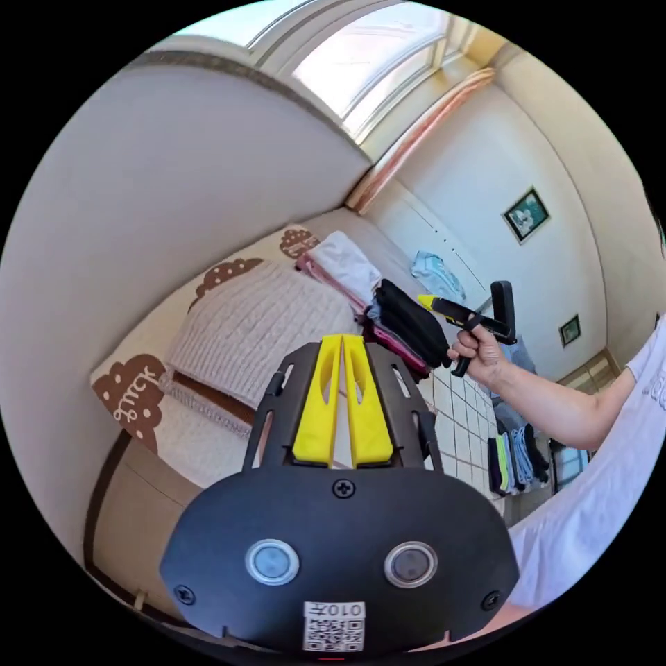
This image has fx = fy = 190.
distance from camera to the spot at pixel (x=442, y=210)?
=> It's 154.4 centimeters away.
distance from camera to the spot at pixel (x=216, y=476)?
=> It's 28.0 centimeters away.
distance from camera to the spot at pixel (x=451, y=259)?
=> It's 183.6 centimeters away.
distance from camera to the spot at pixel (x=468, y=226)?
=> It's 154.8 centimeters away.
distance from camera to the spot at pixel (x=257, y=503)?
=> It's 4.2 centimeters away.
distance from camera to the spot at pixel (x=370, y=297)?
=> It's 67.6 centimeters away.
